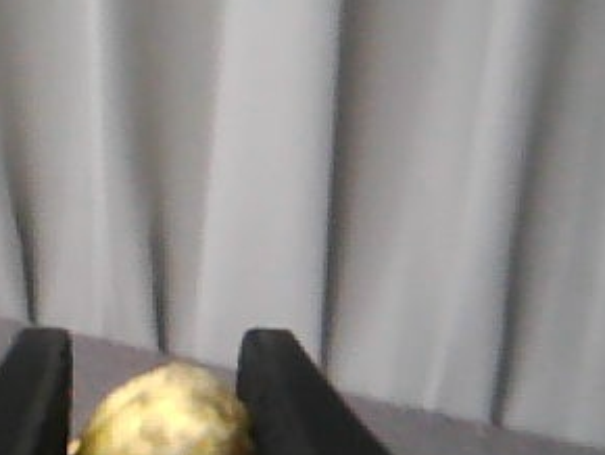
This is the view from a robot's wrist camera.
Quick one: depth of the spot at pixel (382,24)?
666 mm
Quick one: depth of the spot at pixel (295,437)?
94 mm
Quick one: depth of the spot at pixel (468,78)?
650 mm
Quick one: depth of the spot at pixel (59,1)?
700 mm
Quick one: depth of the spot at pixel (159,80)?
726 mm
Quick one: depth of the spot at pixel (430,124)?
686 mm
